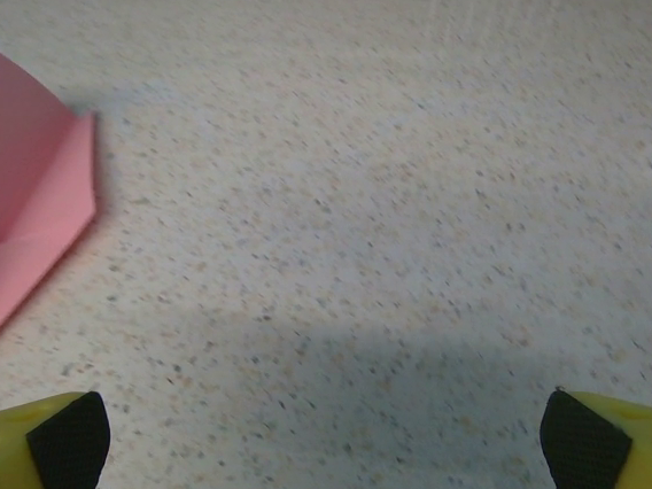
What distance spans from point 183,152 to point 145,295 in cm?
10.0

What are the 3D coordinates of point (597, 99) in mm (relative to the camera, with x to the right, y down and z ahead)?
(178, -95, 297)

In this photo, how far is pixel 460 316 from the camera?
202 millimetres

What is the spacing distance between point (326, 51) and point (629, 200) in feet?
0.731

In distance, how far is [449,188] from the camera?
0.249 m

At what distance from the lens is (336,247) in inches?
8.89

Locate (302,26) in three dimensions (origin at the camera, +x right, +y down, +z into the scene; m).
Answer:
(-0.019, -0.173, 0.357)

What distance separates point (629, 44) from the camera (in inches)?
13.26

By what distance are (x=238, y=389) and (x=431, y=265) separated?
10.6cm

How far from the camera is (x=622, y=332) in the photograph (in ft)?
0.645

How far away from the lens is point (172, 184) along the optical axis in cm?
25.3

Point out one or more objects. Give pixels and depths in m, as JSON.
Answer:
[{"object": "paper plane", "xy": [16, 233], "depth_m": 0.231}]

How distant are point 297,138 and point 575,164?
0.163 m

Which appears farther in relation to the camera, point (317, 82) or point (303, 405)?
point (317, 82)

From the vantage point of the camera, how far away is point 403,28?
35.5cm

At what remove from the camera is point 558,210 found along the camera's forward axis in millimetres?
240

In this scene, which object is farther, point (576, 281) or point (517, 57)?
point (517, 57)

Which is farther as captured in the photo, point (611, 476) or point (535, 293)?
point (535, 293)
